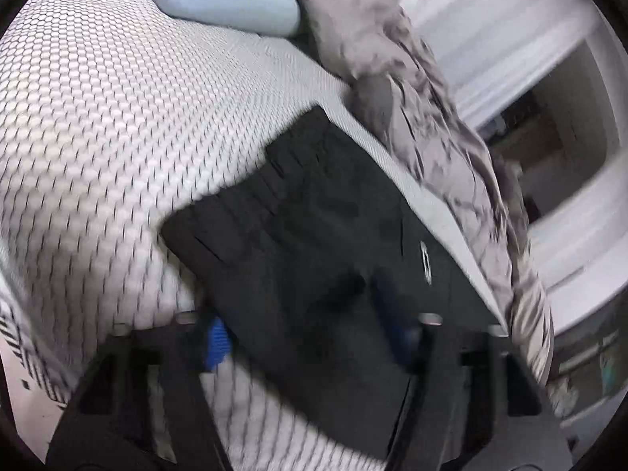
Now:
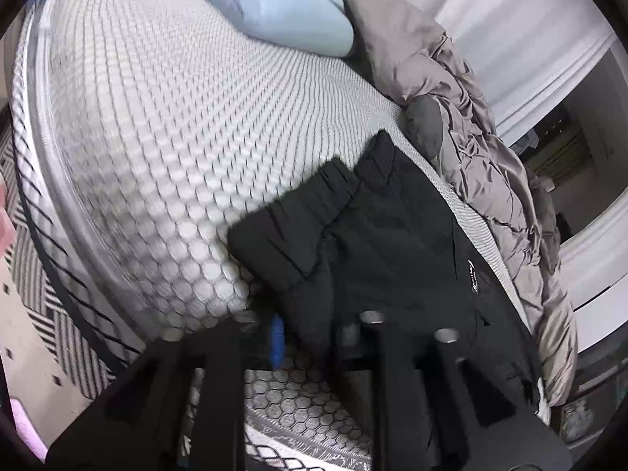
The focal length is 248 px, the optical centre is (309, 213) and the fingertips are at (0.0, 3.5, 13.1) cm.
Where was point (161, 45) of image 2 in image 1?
[74, 36]
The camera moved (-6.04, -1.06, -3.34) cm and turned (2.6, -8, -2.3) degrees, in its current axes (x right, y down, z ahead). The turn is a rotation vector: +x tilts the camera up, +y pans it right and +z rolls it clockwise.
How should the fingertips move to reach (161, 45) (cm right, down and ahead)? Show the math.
Match in image 1: (74, 36)
Lens distortion: too large to triangulate
Estimated depth ≈ 16.9 cm
Right of the camera ≈ -14.8 cm
Down from the camera ≈ -16.8 cm
Offset = (right, down, depth) - fingertips = (-14.8, -16.8, 16.9) - (0.0, 3.5, 13.1) = (-14.8, -20.3, 3.8) cm
Between the fingers? no
